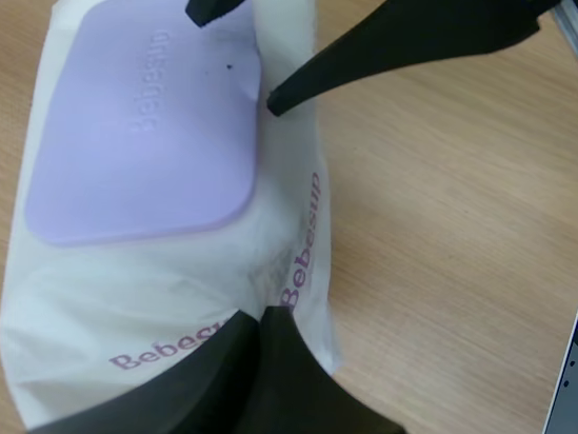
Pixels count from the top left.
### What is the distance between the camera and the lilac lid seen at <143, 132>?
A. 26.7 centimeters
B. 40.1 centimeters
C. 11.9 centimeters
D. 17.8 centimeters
C.

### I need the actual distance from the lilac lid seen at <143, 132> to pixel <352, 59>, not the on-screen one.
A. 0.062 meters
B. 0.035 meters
A.

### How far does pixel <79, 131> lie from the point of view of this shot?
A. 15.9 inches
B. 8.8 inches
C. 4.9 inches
C.

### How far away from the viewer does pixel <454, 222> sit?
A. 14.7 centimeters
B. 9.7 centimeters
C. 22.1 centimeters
C.

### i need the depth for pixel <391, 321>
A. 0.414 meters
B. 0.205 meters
B.

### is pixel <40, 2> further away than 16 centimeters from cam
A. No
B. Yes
B.

